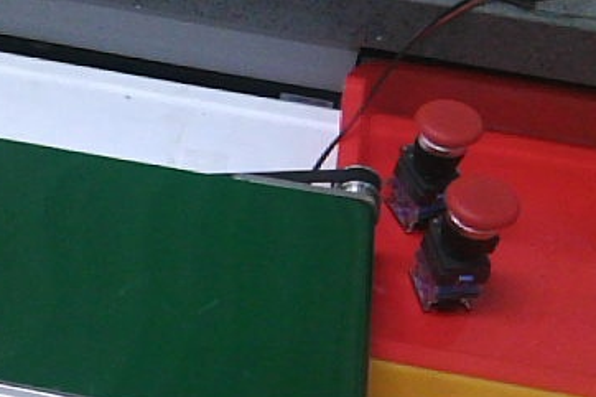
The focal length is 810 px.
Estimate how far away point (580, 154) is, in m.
0.564
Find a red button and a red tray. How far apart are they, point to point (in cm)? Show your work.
Red button: pixel (448, 124), depth ≈ 45.7 cm
Red tray: pixel (595, 307), depth ≈ 47.9 cm
Gap across the image ≈ 13.8 cm
Depth gap = 47.9 - 45.7 = 2.2 cm
Distance = sqrt(gap across the image^2 + depth gap^2) = sqrt(13.8^2 + 2.2^2) = 14.0 cm
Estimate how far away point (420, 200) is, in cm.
48.7
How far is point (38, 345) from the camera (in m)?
0.357
